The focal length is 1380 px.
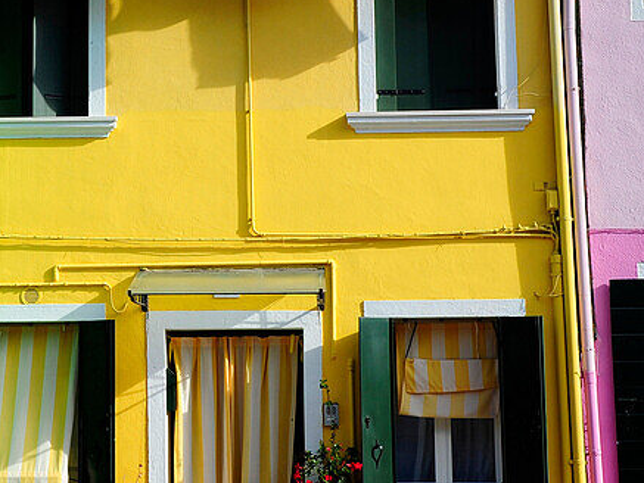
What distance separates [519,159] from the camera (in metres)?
11.6

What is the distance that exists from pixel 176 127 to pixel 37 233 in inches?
57.1

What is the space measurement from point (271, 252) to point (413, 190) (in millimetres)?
1276

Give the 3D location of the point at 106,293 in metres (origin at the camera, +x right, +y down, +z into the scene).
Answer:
(-1.77, 0.43, 11.30)

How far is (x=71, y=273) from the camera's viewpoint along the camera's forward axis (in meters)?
11.3

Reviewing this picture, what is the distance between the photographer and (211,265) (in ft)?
37.3

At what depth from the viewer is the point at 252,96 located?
11481 millimetres

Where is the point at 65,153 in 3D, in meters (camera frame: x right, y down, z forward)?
(-2.13, -0.73, 11.34)

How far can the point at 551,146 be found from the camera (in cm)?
1159

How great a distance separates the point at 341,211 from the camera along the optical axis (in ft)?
37.7

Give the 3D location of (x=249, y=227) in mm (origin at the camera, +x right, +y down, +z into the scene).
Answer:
(-598, -116, 11407)

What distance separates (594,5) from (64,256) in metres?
4.89

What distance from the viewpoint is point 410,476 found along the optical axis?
38.0 feet

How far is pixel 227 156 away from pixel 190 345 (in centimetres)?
160

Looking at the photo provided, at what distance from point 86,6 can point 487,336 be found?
437cm

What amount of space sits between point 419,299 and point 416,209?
2.42 feet

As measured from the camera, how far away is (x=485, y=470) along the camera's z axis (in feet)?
38.1

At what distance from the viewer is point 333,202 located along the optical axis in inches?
452
